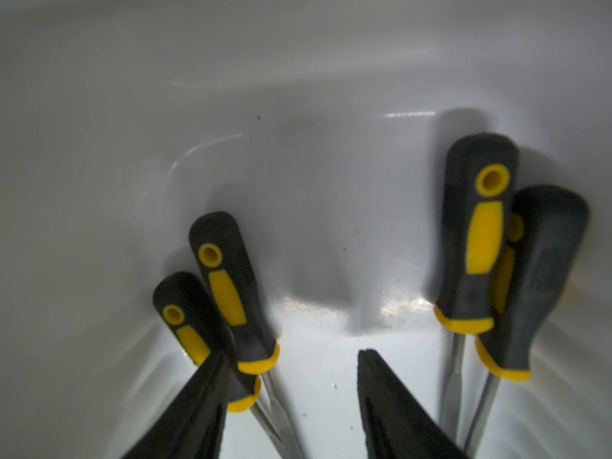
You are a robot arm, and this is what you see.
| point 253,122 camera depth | 7.7 cm |
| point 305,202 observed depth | 8.6 cm |
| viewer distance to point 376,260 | 9.3 cm |
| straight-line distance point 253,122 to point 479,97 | 6.4 cm |
